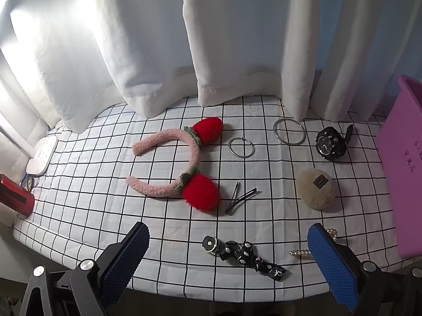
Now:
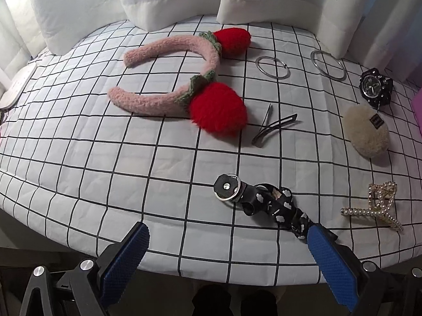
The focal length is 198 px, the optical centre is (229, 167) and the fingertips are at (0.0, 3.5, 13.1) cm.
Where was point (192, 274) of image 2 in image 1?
[193, 296]
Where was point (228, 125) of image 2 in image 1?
[207, 206]
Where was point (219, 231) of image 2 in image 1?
[207, 270]
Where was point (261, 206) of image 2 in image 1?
[230, 254]
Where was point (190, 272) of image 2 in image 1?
[191, 294]
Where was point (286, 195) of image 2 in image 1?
[246, 246]
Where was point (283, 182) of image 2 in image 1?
[247, 237]
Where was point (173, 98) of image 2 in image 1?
[171, 188]
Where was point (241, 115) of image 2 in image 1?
[214, 198]
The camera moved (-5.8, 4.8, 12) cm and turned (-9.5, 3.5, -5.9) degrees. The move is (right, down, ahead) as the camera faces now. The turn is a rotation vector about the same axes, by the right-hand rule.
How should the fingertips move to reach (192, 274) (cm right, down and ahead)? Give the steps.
In image 1: (193, 296)
Lens distortion: too large to triangulate
Estimated depth ~ 16.6 cm
Right of the camera ~ -3.5 cm
Down from the camera ~ 10.2 cm
Offset = (right, down, depth) - fingertips = (-3.5, 10.2, 16.6) - (0.0, 3.5, 13.1) = (-3.5, 6.7, 3.5) cm
Between the fingers? no
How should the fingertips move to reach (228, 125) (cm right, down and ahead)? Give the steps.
In image 1: (207, 206)
Lens distortion: small
Without the rotation = (207, 206) rotated by (9.5, -3.5, 5.9) degrees = (193, 170)
Parallax in y = 170 - 125 = 45 px
Pixels from centre = 170 - 167 = 3 px
Depth = (focal length * move down - pixels from centre * move ahead) / parallax = (198 * 4.8 - 3 * 12) / 45 = (950.4 - 36) / 45 = 914.4 / 45 = 20.3 cm
Right of the camera = (x - centre x) * depth / focal length = (228 - 229) * 20.3 / 198 = -0.1 cm
Down from the camera = (y - centre y) * depth / focal length = (125 - 167) * 20.3 / 198 = -4.3 cm
Offset = (right, down, depth) - fingertips = (-0.1, -4.3, 20.3) - (0.0, 3.5, 13.1) = (-0.1, -7.8, 7.2) cm
Between the fingers? no
